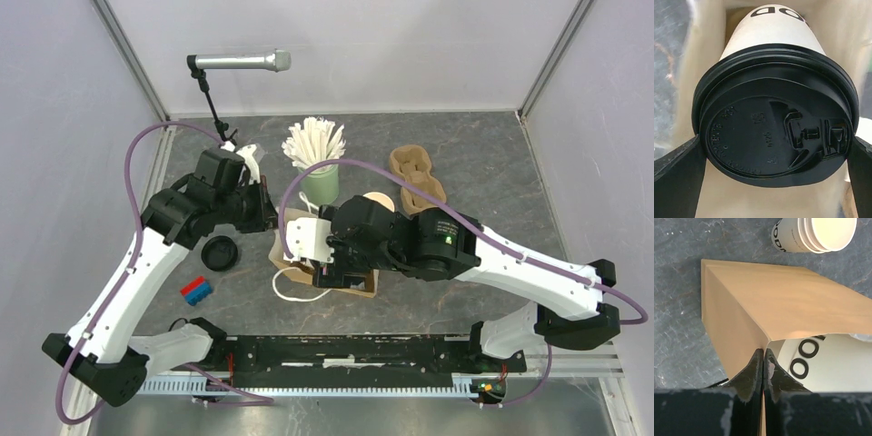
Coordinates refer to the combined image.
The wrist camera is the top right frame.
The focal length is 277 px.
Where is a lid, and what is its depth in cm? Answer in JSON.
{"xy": [775, 126], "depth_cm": 13.3}
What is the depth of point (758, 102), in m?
0.125
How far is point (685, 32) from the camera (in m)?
0.400
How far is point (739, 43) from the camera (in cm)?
15.0
